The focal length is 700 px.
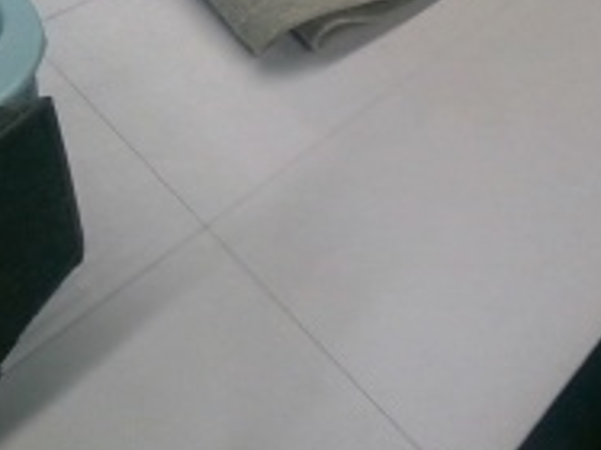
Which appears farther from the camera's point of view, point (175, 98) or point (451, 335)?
point (175, 98)

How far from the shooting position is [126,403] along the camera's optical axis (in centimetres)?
18.5

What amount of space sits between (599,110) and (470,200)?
7.6 centimetres

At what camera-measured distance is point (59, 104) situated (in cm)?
22.1

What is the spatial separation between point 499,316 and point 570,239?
42 mm

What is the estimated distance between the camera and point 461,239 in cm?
22.4

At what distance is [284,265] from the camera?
21.0 centimetres

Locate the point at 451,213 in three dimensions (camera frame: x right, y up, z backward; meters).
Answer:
(0.050, 0.004, -0.228)

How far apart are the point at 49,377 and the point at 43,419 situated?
0.034 feet

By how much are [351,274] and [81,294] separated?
7.6 cm

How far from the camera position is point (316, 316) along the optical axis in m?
0.204

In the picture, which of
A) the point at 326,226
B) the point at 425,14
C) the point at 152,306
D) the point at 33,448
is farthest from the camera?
the point at 425,14

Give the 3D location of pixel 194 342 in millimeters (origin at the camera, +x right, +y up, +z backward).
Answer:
(-28, -32, -195)

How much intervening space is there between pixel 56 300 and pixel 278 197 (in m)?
0.070

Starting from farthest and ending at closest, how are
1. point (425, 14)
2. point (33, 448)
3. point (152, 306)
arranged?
point (425, 14) → point (152, 306) → point (33, 448)

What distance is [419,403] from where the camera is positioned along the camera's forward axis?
19.7 cm

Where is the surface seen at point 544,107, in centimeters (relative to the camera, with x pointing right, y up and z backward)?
(9.4, 4.5, -25.8)

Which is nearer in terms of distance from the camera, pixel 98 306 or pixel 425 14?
pixel 98 306

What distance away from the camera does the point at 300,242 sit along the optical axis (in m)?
0.214

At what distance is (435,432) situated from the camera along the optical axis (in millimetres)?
194

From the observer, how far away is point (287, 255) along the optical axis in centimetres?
21.2

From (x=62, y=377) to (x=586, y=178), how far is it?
0.183 metres
